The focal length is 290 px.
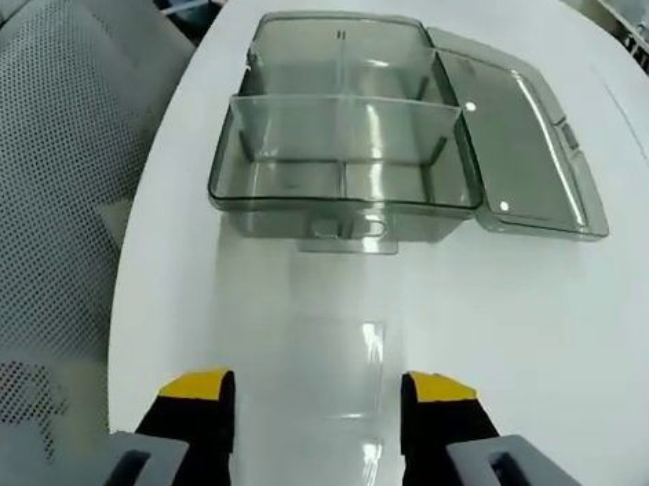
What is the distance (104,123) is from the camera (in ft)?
0.526

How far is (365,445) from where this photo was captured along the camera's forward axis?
0.383 feet

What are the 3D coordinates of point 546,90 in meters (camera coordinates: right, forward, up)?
(0.185, 0.165, 0.127)

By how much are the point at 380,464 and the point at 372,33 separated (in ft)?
0.889

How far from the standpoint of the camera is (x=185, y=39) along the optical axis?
0.697 feet

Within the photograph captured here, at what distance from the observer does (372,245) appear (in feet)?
0.357

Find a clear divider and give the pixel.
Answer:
[352,390]

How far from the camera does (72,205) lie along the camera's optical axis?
137 millimetres

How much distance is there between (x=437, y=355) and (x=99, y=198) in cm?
23.1

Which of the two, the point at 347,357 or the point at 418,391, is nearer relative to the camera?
the point at 418,391

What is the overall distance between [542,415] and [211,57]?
0.372 m

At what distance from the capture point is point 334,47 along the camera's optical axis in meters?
0.187

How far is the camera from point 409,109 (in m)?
0.124

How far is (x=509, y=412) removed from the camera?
0.389 feet

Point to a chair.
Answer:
[2,185]

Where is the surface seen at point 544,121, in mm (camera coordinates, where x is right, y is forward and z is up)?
(167, 160, 92)

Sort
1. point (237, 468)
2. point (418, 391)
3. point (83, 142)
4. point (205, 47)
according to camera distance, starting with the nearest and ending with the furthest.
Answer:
1. point (418, 391)
2. point (237, 468)
3. point (83, 142)
4. point (205, 47)

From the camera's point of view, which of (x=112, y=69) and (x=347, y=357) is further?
(x=112, y=69)

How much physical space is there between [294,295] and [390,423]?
82 millimetres
